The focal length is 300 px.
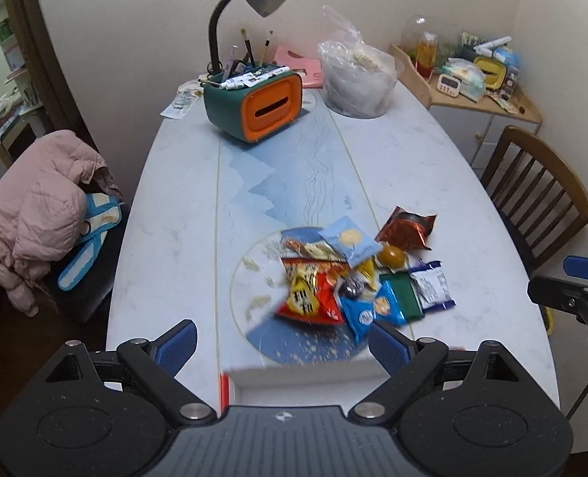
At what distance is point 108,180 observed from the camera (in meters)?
0.995

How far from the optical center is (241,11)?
30.63 inches

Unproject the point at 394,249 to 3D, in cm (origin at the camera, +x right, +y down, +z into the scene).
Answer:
(16.5, 1.7, 46.8)

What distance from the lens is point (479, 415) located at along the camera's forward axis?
49 millimetres

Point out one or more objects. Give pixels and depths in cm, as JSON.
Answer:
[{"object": "blue packet", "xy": [369, 311], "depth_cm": 40.0}, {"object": "white box", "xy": [306, 378], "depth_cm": 33.8}, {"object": "table", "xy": [424, 155], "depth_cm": 66.1}]

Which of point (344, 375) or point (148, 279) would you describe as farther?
point (148, 279)

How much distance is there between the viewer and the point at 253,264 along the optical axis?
48.5 cm

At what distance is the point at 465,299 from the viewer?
1.461 feet

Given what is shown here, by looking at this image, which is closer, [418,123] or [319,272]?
[319,272]

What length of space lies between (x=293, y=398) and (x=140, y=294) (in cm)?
29.9

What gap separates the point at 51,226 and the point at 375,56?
104.8 cm

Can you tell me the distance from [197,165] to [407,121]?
1.869 ft

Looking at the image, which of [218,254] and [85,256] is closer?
[218,254]

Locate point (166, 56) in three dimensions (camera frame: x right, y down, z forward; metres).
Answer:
(-0.452, -0.664, 0.854)

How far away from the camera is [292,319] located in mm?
430

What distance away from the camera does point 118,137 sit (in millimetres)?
1087

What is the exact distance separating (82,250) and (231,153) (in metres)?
0.647

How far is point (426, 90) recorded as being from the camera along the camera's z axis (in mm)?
778
